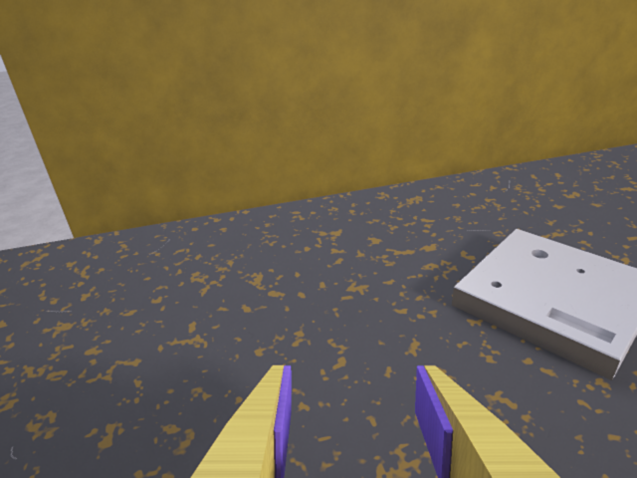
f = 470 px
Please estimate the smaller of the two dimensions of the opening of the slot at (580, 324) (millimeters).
approximately 7 millimeters
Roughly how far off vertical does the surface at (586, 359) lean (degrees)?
approximately 0 deg
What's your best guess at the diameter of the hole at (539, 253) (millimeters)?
approximately 8 millimeters
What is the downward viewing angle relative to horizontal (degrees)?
approximately 32 deg
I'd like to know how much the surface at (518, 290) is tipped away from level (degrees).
approximately 0 deg
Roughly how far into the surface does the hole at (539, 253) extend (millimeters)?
approximately 4 millimeters
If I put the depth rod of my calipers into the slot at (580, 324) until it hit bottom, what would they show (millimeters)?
approximately 3 millimeters
